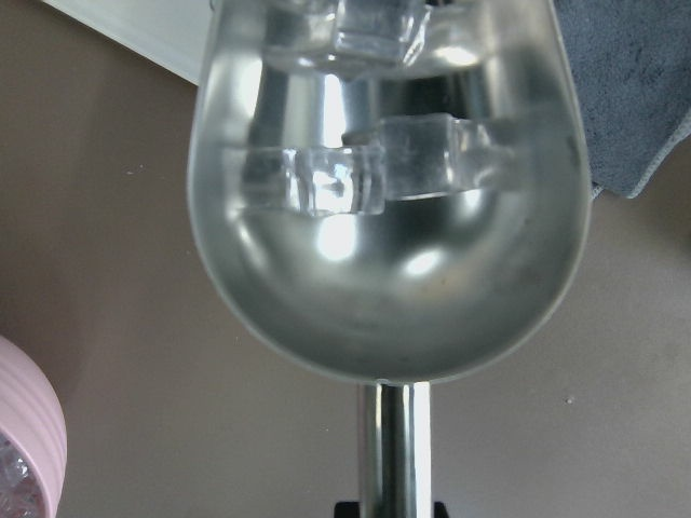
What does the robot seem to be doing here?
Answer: Scooping and moving ice cubes
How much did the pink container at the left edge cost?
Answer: Can't tell from the photo
Who is nearer to the camera, the spot at pixel (300, 282) or the spot at pixel (189, 68)? Answer in a sentence.
Answer: In the depth comparison of the spot at pixel (300, 282) and the spot at pixel (189, 68), the closer one is the spot at pixel (300, 282).
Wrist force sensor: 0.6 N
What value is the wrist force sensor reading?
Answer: 0.6 N
What's the distance from my viewpoint to the scoop at (389, 271)? Answer in a sentence.
Answer: In this image, the depth of the scoop at (389, 271) is roughly 11.0 cm.
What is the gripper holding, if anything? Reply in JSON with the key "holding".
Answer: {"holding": "metal scoop"}
how much further is the spot at pixel (91, 100) than the spot at pixel (290, 121) from the cam
Answer in a sentence.
Answer: Behind the spot at pixel (290, 121), at a greater camera distance, sits the spot at pixel (91, 100), by 16.3 cm.
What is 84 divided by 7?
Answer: 12
